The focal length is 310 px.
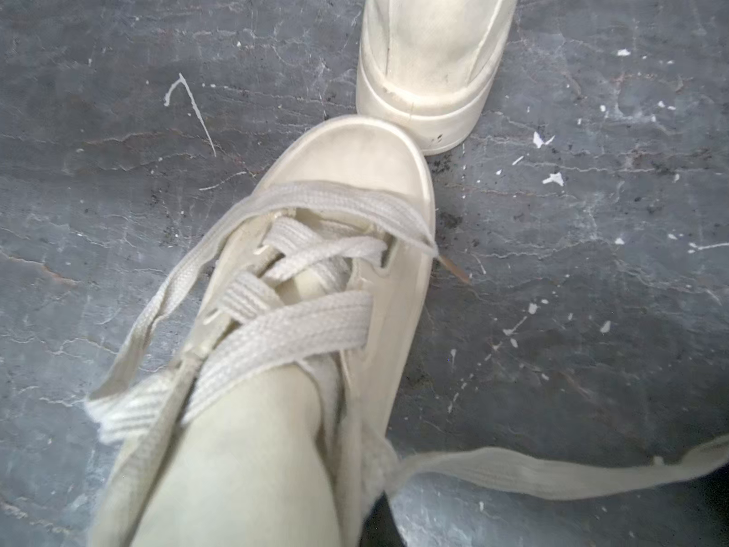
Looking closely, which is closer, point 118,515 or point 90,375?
point 118,515

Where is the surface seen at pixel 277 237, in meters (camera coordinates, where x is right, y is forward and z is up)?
(-0.031, 0.105, 0.012)

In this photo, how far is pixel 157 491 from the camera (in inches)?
2.37

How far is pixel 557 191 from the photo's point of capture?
0.604 feet

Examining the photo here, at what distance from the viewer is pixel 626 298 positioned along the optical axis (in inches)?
6.79

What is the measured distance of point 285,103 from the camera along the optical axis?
201mm

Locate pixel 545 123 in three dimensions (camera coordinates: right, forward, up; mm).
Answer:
(108, 192, 85)

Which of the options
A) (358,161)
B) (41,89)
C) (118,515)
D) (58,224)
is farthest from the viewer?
(41,89)

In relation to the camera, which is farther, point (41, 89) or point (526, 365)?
point (41, 89)

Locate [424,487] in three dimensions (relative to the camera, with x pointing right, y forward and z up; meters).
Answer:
(0.030, 0.158, -0.102)

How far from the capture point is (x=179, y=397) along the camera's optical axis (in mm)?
68

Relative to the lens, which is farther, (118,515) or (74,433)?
(74,433)

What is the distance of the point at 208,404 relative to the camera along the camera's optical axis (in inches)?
2.66

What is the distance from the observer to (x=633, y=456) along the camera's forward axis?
0.159m

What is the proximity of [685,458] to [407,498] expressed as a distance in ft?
0.445

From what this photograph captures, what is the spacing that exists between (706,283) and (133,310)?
0.322 meters

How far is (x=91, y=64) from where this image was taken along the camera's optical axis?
0.213m

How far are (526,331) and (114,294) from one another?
243mm

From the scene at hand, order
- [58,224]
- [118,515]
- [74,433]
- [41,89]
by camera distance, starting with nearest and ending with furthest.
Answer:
[118,515] → [74,433] → [58,224] → [41,89]

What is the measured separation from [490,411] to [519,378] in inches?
0.89

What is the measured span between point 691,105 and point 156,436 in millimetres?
295

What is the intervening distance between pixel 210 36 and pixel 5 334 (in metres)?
0.229

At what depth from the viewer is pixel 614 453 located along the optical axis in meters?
0.159
